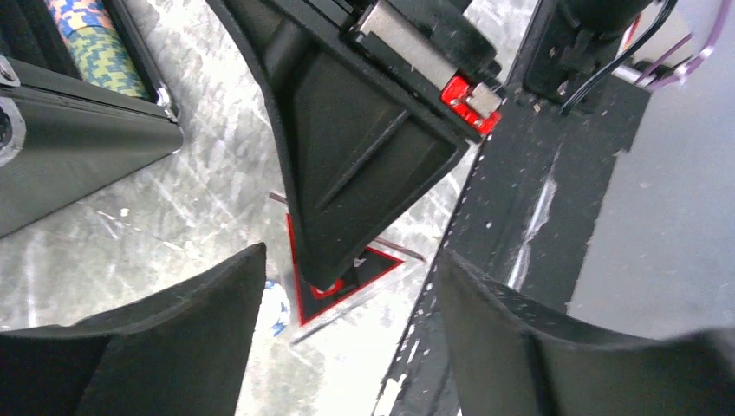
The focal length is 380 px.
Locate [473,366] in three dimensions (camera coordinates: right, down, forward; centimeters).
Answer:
(2.8, 4.1, 9.8)

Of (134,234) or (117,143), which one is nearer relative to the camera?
(117,143)

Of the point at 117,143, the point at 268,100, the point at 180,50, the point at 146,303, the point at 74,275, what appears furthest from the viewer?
the point at 180,50

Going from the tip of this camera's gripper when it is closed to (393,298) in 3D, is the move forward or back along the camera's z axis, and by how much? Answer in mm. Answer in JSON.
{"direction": "forward", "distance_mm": 162}

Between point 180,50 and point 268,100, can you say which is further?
point 180,50

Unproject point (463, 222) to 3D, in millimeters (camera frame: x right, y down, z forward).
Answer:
(83, 10, 322)

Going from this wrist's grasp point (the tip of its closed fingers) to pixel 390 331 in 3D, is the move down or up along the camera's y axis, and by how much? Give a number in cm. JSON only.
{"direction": "down", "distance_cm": 8.2}

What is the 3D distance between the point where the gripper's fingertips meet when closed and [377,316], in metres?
0.174

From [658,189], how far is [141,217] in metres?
0.450

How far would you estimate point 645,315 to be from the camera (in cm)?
31.1

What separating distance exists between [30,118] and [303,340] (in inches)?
9.28

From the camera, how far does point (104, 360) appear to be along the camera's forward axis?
5.7 centimetres

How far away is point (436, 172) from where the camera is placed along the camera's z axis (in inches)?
4.73

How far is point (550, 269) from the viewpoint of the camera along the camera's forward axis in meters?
0.314

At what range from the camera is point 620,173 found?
0.329 m

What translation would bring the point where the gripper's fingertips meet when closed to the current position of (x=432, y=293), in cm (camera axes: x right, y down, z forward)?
(6.1, 5.2, 16.3)

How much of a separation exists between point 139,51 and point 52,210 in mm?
145

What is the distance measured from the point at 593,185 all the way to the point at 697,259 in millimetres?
108

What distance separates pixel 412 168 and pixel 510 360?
67 millimetres

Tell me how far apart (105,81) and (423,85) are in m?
0.289

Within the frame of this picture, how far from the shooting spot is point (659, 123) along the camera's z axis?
0.338 m

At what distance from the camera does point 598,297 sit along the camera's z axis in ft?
1.024

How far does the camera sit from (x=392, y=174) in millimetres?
126

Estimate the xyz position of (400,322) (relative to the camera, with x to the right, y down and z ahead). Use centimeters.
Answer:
(2.8, 9.3, 30.8)

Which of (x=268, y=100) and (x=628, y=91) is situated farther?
(x=628, y=91)

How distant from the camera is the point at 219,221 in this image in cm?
31.6

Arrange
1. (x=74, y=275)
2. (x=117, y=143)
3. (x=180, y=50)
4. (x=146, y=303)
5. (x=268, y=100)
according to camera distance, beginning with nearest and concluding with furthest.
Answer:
1. (x=146, y=303)
2. (x=268, y=100)
3. (x=117, y=143)
4. (x=74, y=275)
5. (x=180, y=50)
